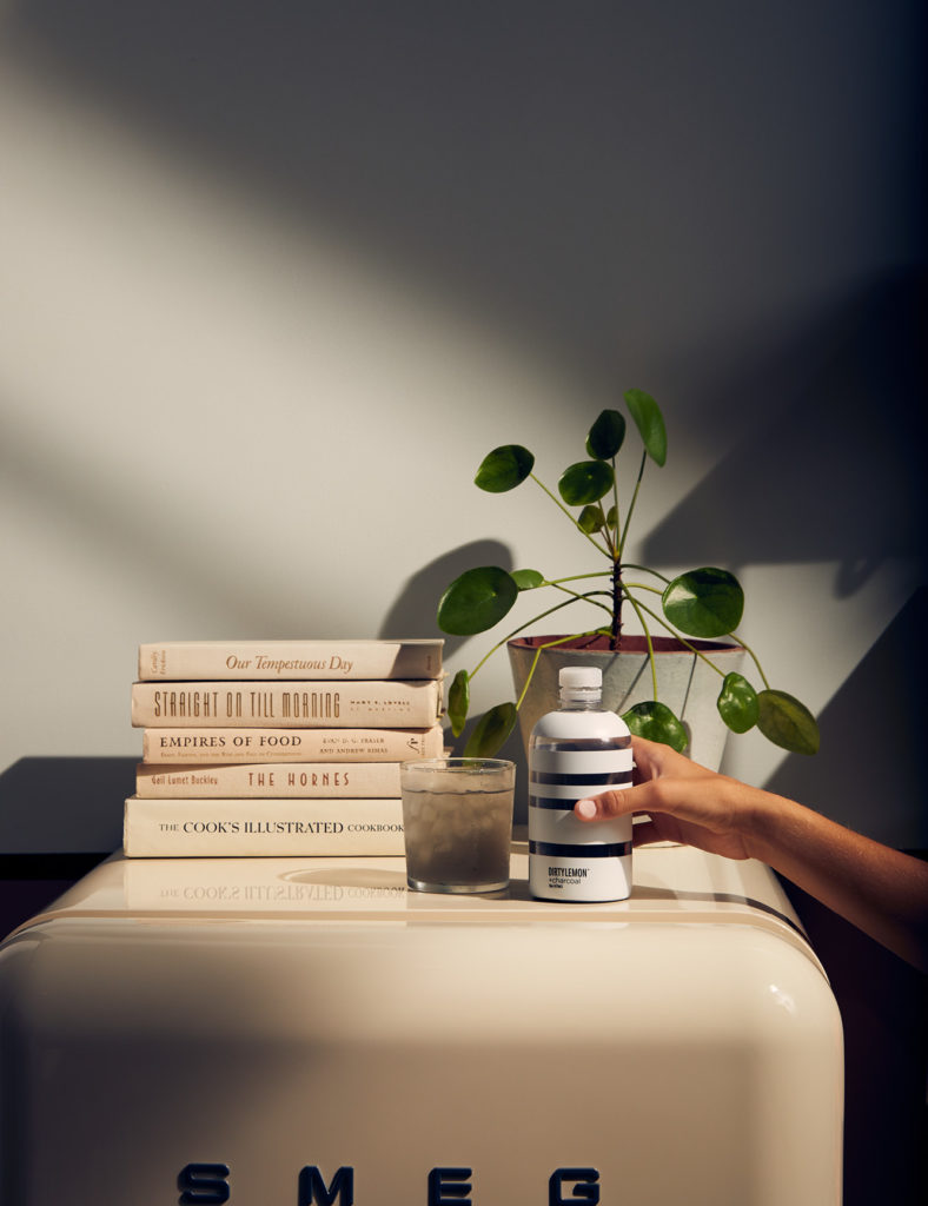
In the real world, how wide is the pilea plant at pixel (615, 589), in meters?
Approximately 0.30 metres.
In the real world, how wide is the drinking glass with ice at pixel (457, 822), in meters?
Approximately 0.08 metres.
In the real world, how wide is the white bottle at pixel (571, 776), in meters?
Approximately 0.07 metres.
Depth to the white bottle at pixel (571, 776), please. (Unit: meters)
Around 1.14 metres.
What's the camera depth reading for the stack of books at pixel (279, 746), in meters?
It's 1.28 metres away.
Determine the length of the stack of books at pixel (279, 746). (Unit: meters)
It comes to about 0.24 metres.
